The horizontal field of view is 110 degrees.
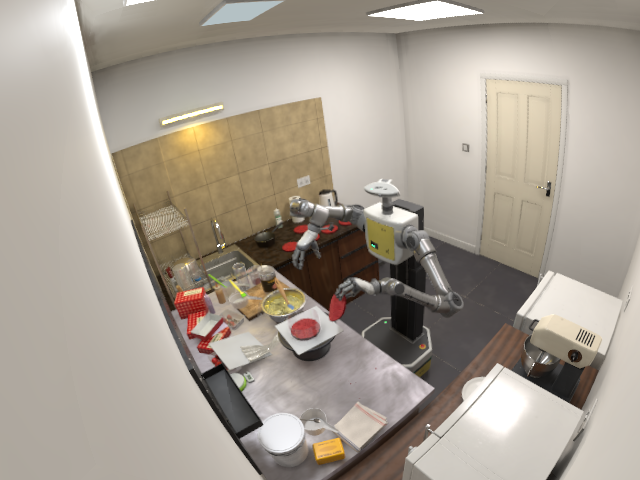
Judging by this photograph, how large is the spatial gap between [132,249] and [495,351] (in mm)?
1650

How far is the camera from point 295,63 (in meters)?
2.74

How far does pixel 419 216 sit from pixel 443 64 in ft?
7.11

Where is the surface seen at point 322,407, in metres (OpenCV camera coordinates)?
(0.011, 0.723, 1.308)

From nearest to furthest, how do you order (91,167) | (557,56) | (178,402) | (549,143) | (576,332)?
(178,402) < (91,167) < (576,332) < (557,56) < (549,143)

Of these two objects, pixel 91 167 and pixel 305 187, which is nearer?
pixel 91 167

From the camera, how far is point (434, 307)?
1.42 m

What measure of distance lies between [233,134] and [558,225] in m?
3.13

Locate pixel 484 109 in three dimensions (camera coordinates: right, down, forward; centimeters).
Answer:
(163.4, -129.6, 284.4)

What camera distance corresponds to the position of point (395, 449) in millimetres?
1136

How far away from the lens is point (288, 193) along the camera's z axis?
3148 mm

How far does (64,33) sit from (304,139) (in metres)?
2.89

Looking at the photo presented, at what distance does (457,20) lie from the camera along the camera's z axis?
232.0 cm

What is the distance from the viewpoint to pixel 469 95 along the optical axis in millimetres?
2923

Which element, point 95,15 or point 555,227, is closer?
point 95,15

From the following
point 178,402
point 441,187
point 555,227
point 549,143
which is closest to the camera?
point 178,402

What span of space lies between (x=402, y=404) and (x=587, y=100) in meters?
2.74

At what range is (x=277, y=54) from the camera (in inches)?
102.72

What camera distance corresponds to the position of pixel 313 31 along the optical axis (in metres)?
2.64

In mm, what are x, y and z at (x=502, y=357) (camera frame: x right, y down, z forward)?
(923, 594, 1432)

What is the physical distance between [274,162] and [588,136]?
9.339ft

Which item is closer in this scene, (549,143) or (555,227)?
(549,143)

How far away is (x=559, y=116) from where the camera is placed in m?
2.24
